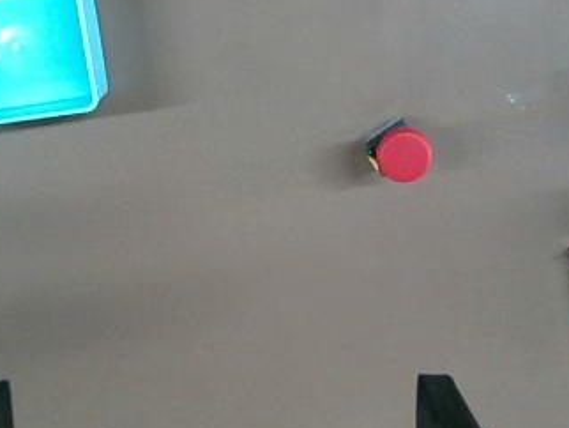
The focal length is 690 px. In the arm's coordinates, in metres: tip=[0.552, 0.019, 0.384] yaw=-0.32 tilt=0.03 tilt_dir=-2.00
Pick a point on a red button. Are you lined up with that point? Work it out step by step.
Red button: at (403, 154)
Going straight down, the gripper lands at: (251, 154)
Offset right in the image ≈ 0.109 m
Offset up in the image ≈ 0.008 m
Image right, in the arm's axes = (cos(yaw), sin(yaw)) = (cos(-0.32), sin(-0.32)) = (0.949, -0.315)
Image up, in the arm's axes = (-sin(yaw), cos(yaw)) = (0.315, 0.949)
Move = offset right * image right + offset up * image up = 0.109 * (0.949, -0.315) + 0.008 * (0.315, 0.949) = (0.106, -0.027) m
Goal = tip + move = (0.552, 0.019) + (0.106, -0.027) = (0.658, -0.008) m
Length of the move = sqrt(0.106^2 + (-0.027)^2) = 0.109 m
Lined up (within 0.02 m)? 0.109 >= 0.02, so no
